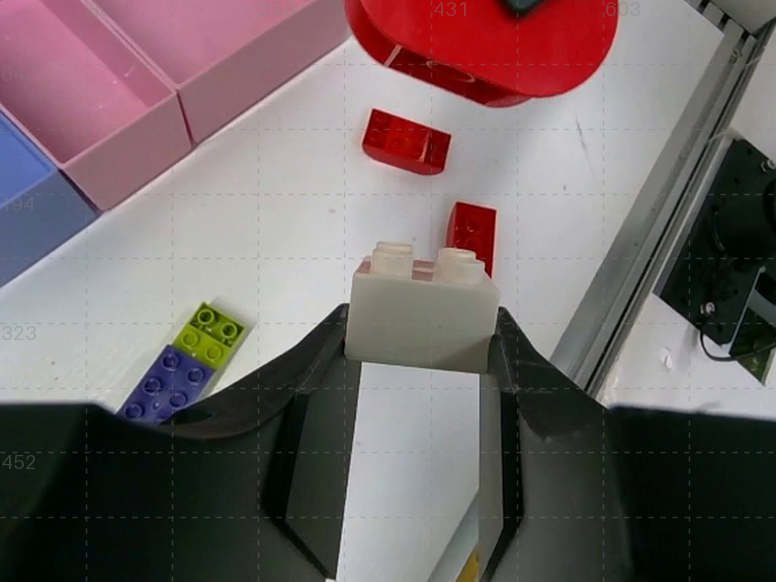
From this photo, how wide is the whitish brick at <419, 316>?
3.4 cm.

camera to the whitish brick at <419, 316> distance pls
12.1 cm.

